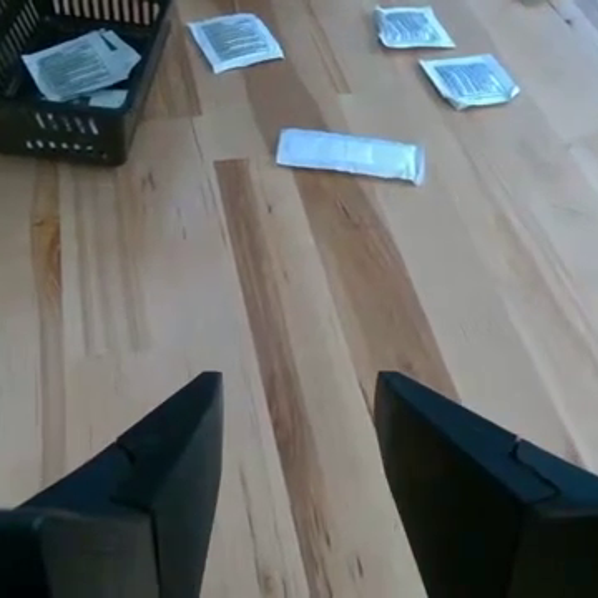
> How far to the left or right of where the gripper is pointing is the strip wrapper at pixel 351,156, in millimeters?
Right 46 mm
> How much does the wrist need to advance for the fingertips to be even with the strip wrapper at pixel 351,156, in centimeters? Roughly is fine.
Roughly 24 cm
